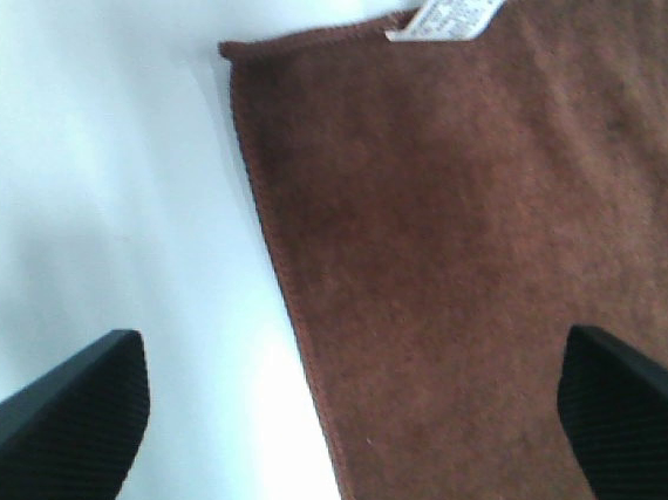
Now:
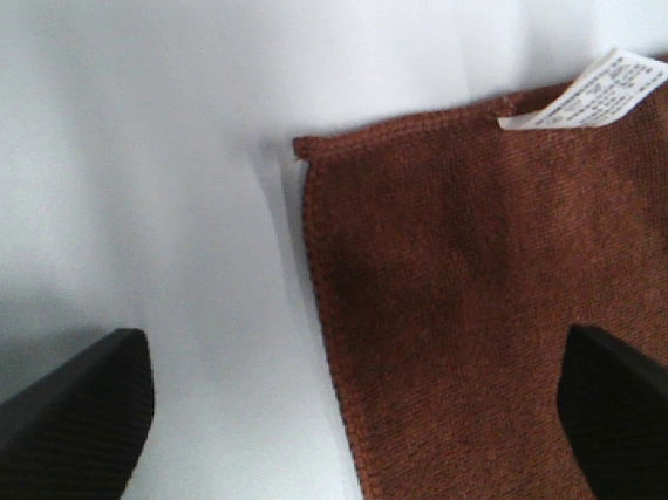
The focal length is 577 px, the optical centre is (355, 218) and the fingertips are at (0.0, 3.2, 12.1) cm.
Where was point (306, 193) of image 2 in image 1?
[232, 87]
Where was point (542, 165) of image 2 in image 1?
[426, 72]
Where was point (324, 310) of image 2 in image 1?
[260, 201]
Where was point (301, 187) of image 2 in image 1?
[229, 84]
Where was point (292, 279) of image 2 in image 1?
[230, 164]
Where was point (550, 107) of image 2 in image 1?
[416, 17]
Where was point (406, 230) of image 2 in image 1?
[317, 122]
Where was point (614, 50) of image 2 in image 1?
out of view
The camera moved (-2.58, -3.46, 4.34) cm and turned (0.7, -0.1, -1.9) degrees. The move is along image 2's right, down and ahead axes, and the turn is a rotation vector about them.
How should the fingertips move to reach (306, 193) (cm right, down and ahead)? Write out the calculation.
Match in image 1: (232, 87)
Lens distortion: small
Corrected for the turn = (232, 87) rotated by (-0.7, 0.1, 1.9) degrees = (238, 90)
Shift in y = 90 - 193 = -103 px
Pixels from centre = 90 - 218 = -128 px
Depth = (focal length * move down - pixels from centre * move ahead) / shift = (577 * (-3.46) - (-128) * 4.34) / (-103) = (-1996.42 - (-555.52)) / (-103) = -1440.9 / (-103) = 14.0 cm
Right of the camera = (x - centre x) * depth / focal length = (306 - 355) * 14.0 / 577 = -1.2 cm
Down from the camera = (y - centre y) * depth / focal length = (193 - 218) * 14.0 / 577 = -0.6 cm
From the fingertips = (right, down, depth) - fingertips = (-1.2, -0.6, 14.0) - (0.0, 3.2, 12.1) = (-1.2, -3.8, 1.9) cm
Between the fingers? no
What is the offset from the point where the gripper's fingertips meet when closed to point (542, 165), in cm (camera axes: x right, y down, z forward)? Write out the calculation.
Match in image 1: (426, 72)
Lens distortion: small
Corrected for the turn = (426, 72) rotated by (-0.7, 0.1, 1.9) degrees = (431, 82)
Shift in x = 431 - 542 = -111 px
Pixels from centre = 431 - 355 = 76 px
Depth = (focal length * move right - pixels from centre * move ahead) / shift = (577 * (-2.58) - 76 * 4.34) / (-111) = (-1488.66 - 329.84) / (-111) = -1818.5 / (-111) = 16.4 cm
Right of the camera = (x - centre x) * depth / focal length = (542 - 355) * 16.4 / 577 = 5.3 cm
Down from the camera = (y - centre y) * depth / focal length = (165 - 218) * 16.4 / 577 = -1.5 cm
From the fingertips = (right, down, depth) - fingertips = (5.3, -1.5, 16.4) - (0.0, 3.2, 12.1) = (5.3, -4.7, 4.3) cm
Between the fingers? no
